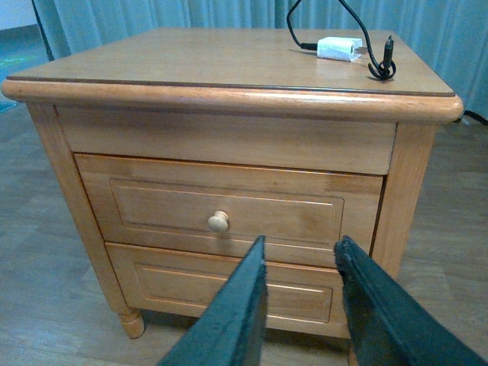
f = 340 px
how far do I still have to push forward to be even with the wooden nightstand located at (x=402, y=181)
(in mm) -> 221 mm.
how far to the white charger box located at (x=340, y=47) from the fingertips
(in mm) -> 356 mm.
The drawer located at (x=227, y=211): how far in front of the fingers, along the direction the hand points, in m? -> 0.254 m.
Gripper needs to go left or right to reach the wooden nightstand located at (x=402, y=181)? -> Right.
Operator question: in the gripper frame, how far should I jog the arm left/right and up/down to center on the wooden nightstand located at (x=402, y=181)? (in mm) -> 132 mm to the right and 117 mm down.
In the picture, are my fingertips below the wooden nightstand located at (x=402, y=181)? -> Yes.
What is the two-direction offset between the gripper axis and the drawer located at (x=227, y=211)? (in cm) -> 6.0 cm to the left and 18.3 cm down.
